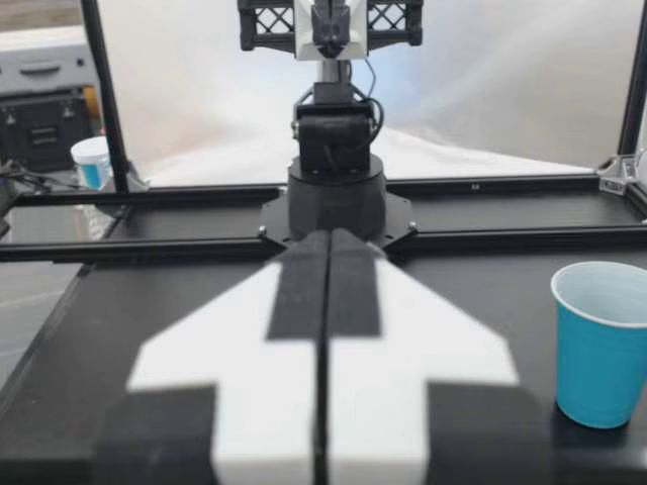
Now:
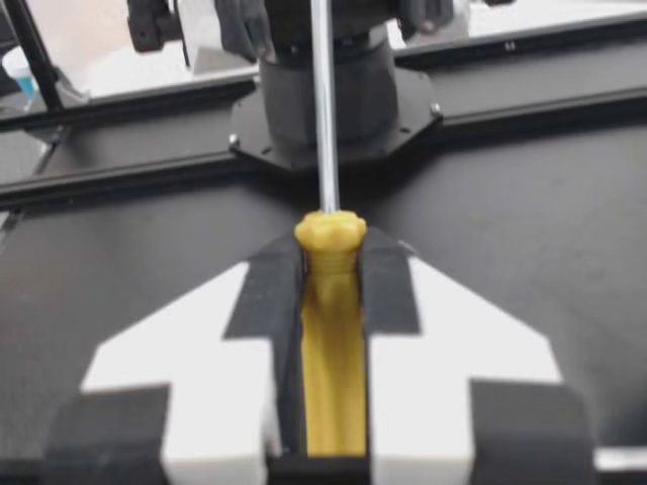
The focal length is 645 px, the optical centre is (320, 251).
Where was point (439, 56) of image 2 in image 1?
[421, 187]
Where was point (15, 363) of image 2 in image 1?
[94, 362]
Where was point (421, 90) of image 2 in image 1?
[403, 210]
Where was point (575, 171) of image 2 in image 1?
[508, 279]
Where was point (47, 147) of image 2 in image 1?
[112, 219]
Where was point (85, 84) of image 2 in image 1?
[147, 176]
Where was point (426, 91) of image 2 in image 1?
[407, 212]
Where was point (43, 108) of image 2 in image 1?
[113, 190]
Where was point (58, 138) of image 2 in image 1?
[121, 214]
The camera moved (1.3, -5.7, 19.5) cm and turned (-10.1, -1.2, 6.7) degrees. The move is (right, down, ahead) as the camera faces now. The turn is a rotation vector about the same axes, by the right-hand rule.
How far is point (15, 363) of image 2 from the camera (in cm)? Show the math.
Match in image 1: (94, 362)
Lens distortion: small
With the camera's turn undone = (94, 362) rotated by (10.1, 1.2, -6.7) degrees = (120, 271)
Disparity in x = 120 - 15 = 105 px
Pixels from centre = 120 - 320 = -200 px
Depth = (focal length · move right - pixels from centre · move ahead) / disparity = (645 · 1.3 - (-200) · 19.5) / 105 = (838.5 - (-3900)) / 105 = 4738.5 / 105 = 45.1 cm
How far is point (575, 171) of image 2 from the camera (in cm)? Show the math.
Match in image 1: (508, 279)
Lens distortion: small
With the camera's turn undone = (508, 279) rotated by (10.1, 1.2, -6.7) degrees = (520, 141)
Disparity in x = 520 - 575 = -55 px
Pixels from centre = 520 - 320 = 200 px
Depth = (focal length · move right - pixels from centre · move ahead) / disparity = (645 · 1.3 - 200 · 19.5) / (-55) = (838.5 - 3900) / (-55) = -3061.5 / (-55) = 55.7 cm
